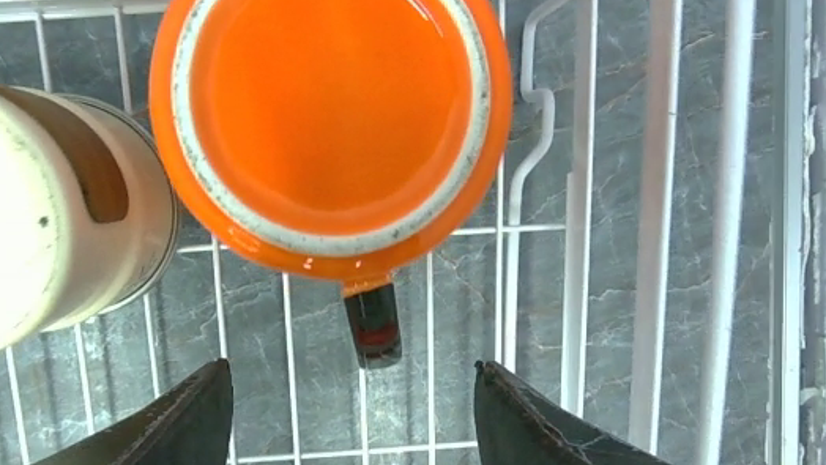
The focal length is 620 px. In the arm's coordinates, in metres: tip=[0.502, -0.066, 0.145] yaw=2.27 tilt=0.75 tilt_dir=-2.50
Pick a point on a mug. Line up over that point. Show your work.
Mug: pixel (333, 96)
Spot straight below the gripper: (336, 308)
Gap right in the image ≈ -0.004 m
Gap up in the image ≈ 0.066 m
Image right, in the arm's axes = (cos(yaw), sin(yaw)) = (cos(2.27), sin(2.27)) = (-0.644, 0.765)
Image up, in the arm's axes = (-sin(yaw), cos(yaw)) = (-0.765, -0.644)
Move = gap right · image right + gap up · image up = -0.004 · (-0.644, 0.765) + 0.066 · (-0.765, -0.644) = (-0.048, -0.046) m
New position = tip + move = (0.502, -0.066) + (-0.048, -0.046) = (0.454, -0.112) m
Distance to move = √((-0.048)² + (-0.046)²) = 0.066 m
Lined up before moving (within 0.02 m)? 0.066 ≥ 0.02, so no
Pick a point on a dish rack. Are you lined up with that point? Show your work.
Dish rack: pixel (21, 382)
Spot straight below the gripper: (336, 308)
Gap right in the image ≈ -0.143 m
Gap up in the image ≈ -0.033 m
Image right, in the arm's axes = (cos(yaw), sin(yaw)) = (cos(2.27), sin(2.27)) = (-0.644, 0.765)
Image up, in the arm's axes = (-sin(yaw), cos(yaw)) = (-0.765, -0.644)
Move = gap right · image right + gap up · image up = -0.143 · (-0.644, 0.765) + (-0.033) · (-0.765, -0.644) = (0.117, -0.088) m
New position = tip + move = (0.502, -0.066) + (0.117, -0.088) = (0.619, -0.154) m
Distance to move = √(0.117² + (-0.088)²) = 0.146 m
Lined up (within 0.02 m)? 0.146 ≥ 0.02, so no
